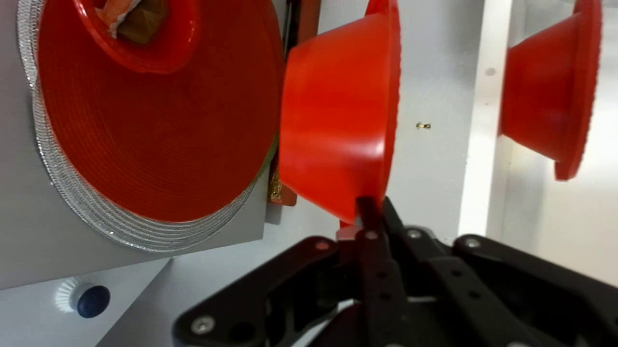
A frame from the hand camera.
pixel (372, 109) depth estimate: 15 cm.
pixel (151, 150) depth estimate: 45 cm.
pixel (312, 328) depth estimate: 12 cm.
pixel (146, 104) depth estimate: 43 cm.
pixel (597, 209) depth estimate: 47 cm.
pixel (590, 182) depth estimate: 47 cm.
